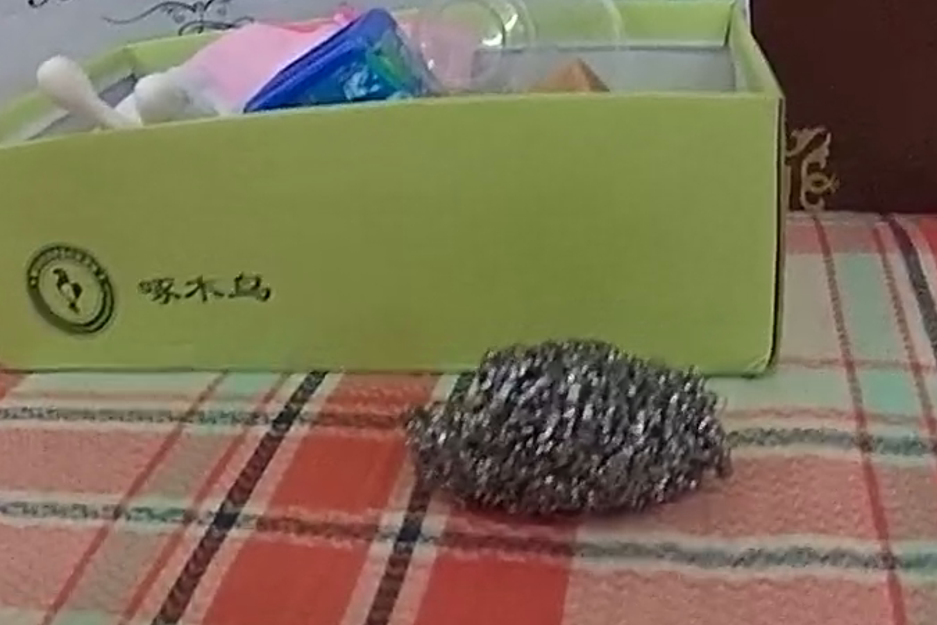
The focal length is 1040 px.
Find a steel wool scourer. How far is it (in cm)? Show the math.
Position in the image: (573, 434)
Edges: (409, 436), (721, 422)
Apparent span = √((721 − 409)² + (436 − 422)²) = 312 px
Actual span ≈ 7.9 cm
Depth = focal length × actual span ÷ apparent span = 1040 × 7.9 ÷ 312 = 26.3 cm
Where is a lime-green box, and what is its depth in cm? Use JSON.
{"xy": [393, 260], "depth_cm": 30.8}
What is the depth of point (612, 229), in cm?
28.6
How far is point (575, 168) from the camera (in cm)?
27.8
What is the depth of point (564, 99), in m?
0.267
